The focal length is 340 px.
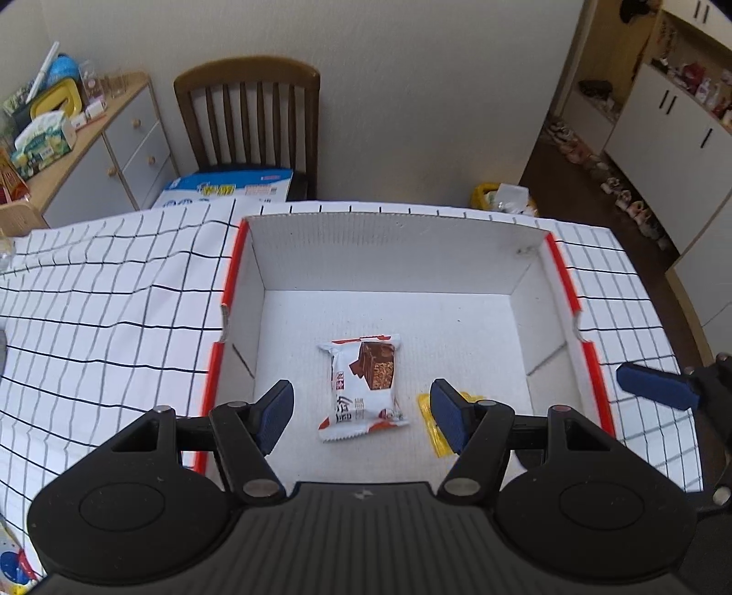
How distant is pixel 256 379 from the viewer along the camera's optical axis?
29.5 centimetres

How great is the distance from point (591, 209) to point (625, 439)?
1.881 m

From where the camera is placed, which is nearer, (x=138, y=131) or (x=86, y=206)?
(x=86, y=206)

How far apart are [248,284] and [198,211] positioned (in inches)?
7.61

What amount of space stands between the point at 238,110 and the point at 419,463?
1.000 meters

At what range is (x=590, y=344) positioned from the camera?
216mm

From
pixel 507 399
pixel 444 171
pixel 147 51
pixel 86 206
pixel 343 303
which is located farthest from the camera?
pixel 444 171

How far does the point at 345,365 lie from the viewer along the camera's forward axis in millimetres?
275

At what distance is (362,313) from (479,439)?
262mm

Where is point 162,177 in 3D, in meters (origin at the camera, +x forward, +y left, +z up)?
(0.871, 0.611, 0.392)

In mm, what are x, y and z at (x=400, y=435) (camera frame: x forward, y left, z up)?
(274, -33, -110)

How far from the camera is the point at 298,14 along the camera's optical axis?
0.630 m

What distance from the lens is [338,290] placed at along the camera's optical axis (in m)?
0.348

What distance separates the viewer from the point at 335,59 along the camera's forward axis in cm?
75.8

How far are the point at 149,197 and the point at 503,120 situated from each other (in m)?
1.121

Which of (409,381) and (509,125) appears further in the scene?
(509,125)

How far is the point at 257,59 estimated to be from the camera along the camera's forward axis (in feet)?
2.254

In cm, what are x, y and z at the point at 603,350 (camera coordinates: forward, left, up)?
(32.8, -28.7, -5.4)

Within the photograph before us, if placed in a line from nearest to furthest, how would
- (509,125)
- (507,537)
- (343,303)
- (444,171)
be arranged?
(507,537) → (343,303) → (509,125) → (444,171)

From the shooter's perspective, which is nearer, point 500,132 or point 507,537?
point 507,537

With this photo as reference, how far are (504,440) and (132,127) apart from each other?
0.997m

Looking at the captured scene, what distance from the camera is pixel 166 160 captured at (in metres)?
0.882

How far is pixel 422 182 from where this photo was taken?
116.3 centimetres
